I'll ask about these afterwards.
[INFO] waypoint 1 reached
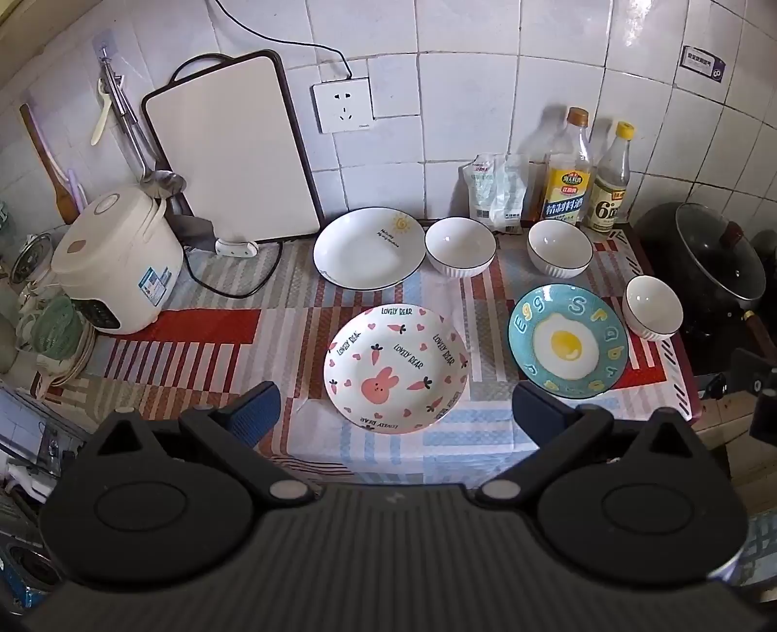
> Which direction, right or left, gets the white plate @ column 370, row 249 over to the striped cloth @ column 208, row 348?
Left.
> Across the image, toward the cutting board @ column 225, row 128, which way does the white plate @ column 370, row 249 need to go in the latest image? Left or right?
Left.
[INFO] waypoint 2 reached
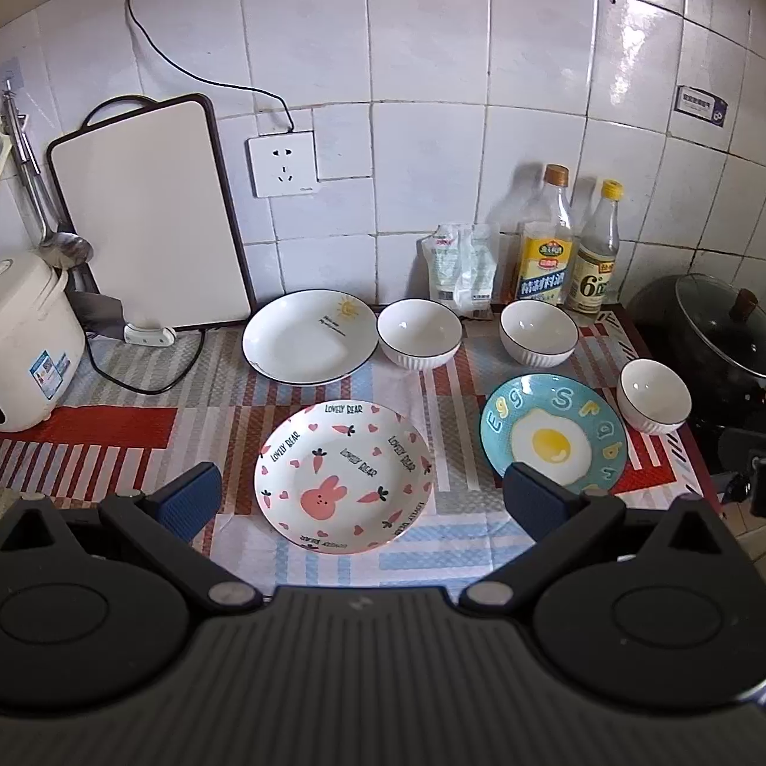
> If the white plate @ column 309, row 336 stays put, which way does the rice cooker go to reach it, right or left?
Right.
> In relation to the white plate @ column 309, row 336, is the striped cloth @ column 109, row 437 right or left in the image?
Left.
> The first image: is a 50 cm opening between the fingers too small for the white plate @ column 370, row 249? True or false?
False.
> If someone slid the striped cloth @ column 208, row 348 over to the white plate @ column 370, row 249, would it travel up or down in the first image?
Up.
